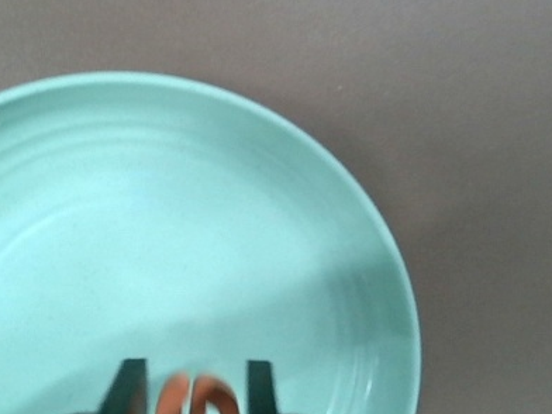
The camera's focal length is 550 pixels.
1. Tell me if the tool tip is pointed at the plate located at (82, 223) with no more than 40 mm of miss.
No
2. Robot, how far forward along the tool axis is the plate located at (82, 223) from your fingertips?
Roughly 25 mm ahead of the tips.
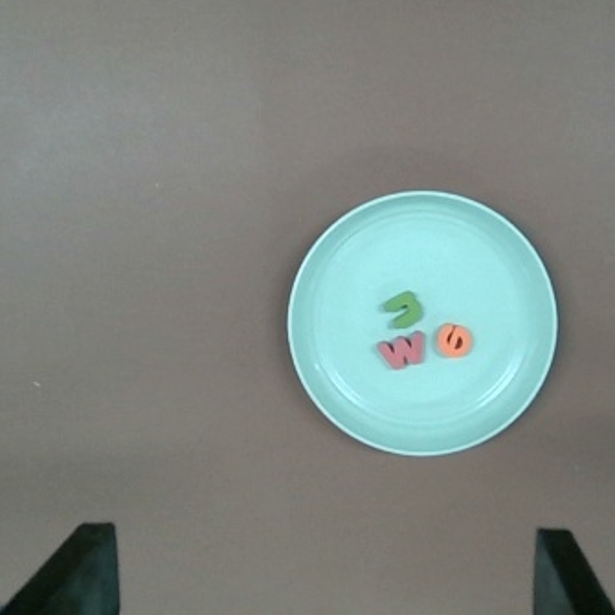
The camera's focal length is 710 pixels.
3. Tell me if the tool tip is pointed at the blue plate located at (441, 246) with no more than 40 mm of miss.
No
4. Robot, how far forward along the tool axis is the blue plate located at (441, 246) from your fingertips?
Roughly 375 mm ahead of the tips.
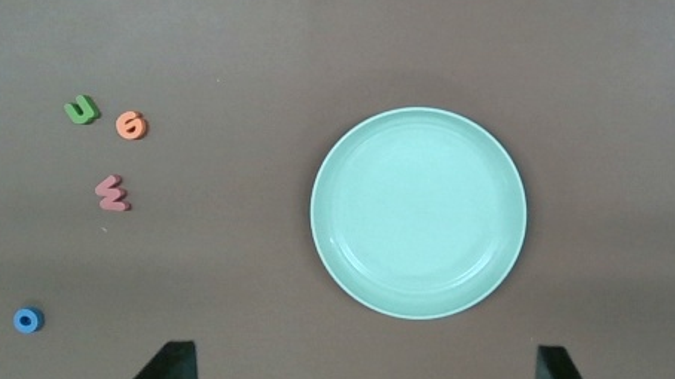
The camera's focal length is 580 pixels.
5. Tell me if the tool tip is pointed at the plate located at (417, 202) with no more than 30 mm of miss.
No
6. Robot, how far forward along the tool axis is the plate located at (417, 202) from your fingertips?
Roughly 379 mm ahead of the tips.
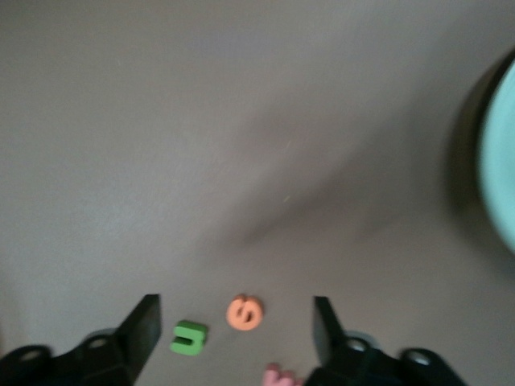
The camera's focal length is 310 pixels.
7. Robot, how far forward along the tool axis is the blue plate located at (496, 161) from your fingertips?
Roughly 50 mm ahead of the tips.
